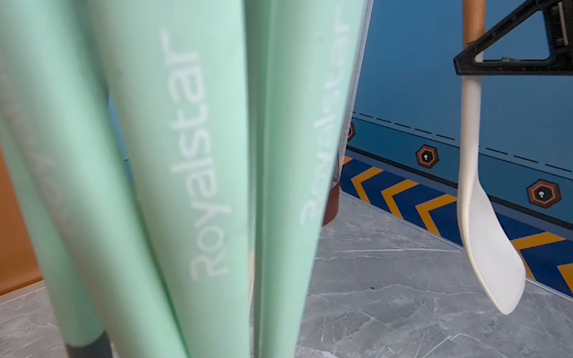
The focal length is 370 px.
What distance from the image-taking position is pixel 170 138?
0.050m

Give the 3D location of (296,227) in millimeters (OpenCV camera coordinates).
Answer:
(1, 9, 70)

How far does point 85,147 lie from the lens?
0.049m

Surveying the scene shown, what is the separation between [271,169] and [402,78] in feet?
2.754

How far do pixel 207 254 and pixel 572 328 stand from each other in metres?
0.672

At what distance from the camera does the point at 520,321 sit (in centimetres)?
56.9

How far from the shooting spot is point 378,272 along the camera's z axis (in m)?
0.625

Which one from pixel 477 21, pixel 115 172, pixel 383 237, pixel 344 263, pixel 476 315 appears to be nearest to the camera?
pixel 115 172

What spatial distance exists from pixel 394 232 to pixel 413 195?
165 millimetres

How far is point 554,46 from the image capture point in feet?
1.073

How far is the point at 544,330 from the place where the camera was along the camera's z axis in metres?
0.558

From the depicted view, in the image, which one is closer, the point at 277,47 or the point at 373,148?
the point at 277,47

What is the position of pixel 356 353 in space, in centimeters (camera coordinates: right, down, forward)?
(8.4, 20.5, 46.7)

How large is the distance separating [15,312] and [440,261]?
67.1 cm

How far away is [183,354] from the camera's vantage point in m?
0.065

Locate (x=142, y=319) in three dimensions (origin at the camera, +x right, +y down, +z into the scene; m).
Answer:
(-0.025, 0.023, 0.059)

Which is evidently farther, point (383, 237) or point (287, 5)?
point (383, 237)

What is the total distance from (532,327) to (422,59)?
1.601ft

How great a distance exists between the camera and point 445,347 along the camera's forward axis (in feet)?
1.646

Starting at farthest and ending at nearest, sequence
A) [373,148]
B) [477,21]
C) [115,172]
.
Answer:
[373,148] → [477,21] → [115,172]

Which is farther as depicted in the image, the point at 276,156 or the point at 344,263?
the point at 344,263

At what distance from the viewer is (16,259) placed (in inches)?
19.09

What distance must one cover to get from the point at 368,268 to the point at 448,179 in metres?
0.300
